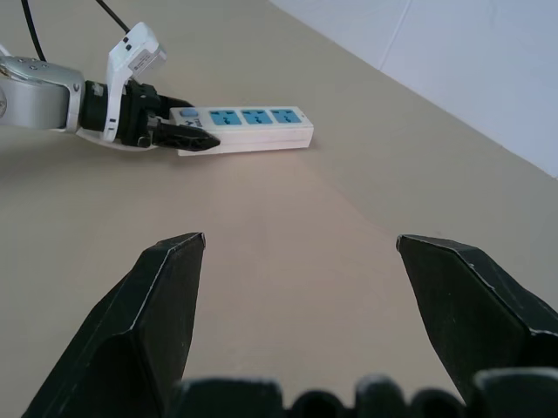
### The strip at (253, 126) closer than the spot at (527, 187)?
yes

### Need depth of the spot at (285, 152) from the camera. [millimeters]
roughly 465 mm

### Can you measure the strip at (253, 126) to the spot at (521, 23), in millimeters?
roughly 485 mm

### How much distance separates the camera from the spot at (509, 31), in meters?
roughly 0.561 m

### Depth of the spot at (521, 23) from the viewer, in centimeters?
roughly 54.6 cm

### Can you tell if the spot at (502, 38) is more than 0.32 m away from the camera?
yes

